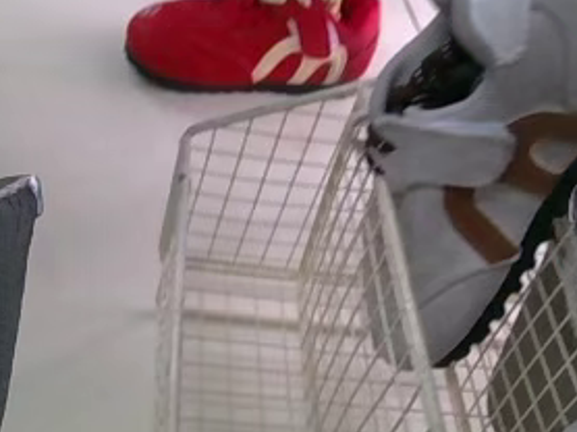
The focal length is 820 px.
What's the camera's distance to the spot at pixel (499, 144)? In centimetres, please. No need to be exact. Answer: 25
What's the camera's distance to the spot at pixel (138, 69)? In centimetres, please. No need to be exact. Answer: 54
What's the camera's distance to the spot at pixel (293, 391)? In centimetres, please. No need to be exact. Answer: 38
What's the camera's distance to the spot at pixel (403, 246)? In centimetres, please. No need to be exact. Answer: 28
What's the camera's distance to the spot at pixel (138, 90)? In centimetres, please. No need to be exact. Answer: 53
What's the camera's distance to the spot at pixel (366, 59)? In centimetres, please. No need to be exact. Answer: 54
